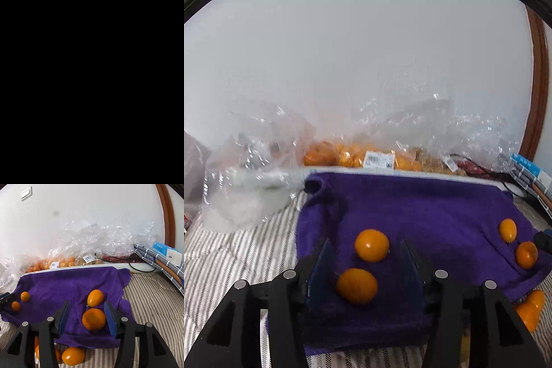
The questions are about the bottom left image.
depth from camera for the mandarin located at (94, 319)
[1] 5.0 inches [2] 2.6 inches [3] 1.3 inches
1
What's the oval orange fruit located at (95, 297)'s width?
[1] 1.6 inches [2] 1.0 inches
1
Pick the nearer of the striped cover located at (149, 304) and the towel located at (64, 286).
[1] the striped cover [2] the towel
1
